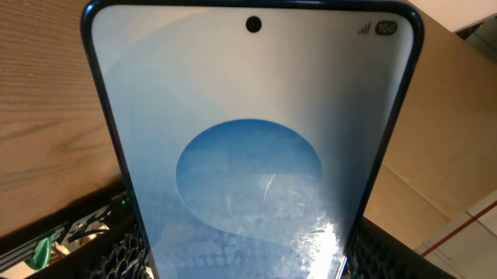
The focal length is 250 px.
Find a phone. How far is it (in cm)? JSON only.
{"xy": [252, 87], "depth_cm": 6.3}
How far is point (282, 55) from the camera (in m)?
0.059
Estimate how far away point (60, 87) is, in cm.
22.8
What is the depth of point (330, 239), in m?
0.086
